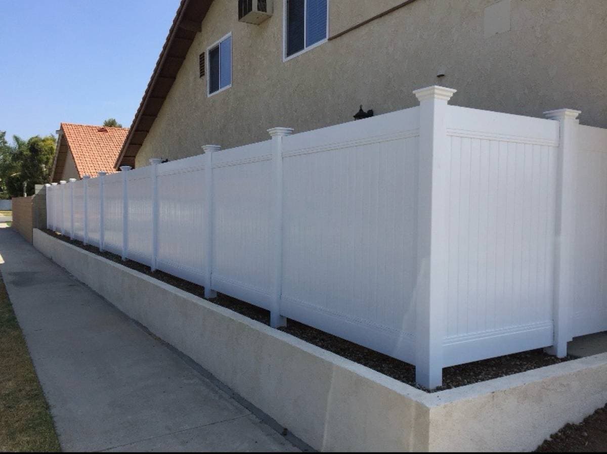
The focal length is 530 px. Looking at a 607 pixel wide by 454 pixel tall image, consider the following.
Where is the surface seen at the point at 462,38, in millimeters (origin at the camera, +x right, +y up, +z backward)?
(1822, 2163, -6121)

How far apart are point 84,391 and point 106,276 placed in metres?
4.82

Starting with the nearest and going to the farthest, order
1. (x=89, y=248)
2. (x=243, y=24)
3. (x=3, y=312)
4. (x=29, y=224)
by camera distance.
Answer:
1. (x=3, y=312)
2. (x=243, y=24)
3. (x=89, y=248)
4. (x=29, y=224)

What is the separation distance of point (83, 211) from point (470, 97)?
11.2 m

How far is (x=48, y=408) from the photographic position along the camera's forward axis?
4723mm

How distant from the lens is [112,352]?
20.9 feet

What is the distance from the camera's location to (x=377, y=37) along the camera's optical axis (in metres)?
7.33

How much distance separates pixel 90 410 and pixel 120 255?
6.61 meters

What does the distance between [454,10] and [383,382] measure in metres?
4.68

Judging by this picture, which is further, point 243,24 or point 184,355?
point 243,24

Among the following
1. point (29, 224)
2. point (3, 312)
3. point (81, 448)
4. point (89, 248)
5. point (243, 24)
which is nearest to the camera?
point (81, 448)

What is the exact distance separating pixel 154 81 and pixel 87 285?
5791 mm

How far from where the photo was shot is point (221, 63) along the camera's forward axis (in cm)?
1195

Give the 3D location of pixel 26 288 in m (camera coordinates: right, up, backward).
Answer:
(-5.60, -1.25, -10.81)

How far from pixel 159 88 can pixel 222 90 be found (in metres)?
3.44

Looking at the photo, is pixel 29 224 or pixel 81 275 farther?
pixel 29 224

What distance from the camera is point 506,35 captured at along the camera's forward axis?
565 centimetres

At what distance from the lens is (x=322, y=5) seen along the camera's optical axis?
28.0 ft

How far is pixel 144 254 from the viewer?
9219 mm

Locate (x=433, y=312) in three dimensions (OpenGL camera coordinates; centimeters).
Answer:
(86, -57, -354)

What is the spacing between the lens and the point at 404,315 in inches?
149

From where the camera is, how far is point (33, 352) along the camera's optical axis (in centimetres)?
643

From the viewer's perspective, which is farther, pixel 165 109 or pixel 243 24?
pixel 165 109
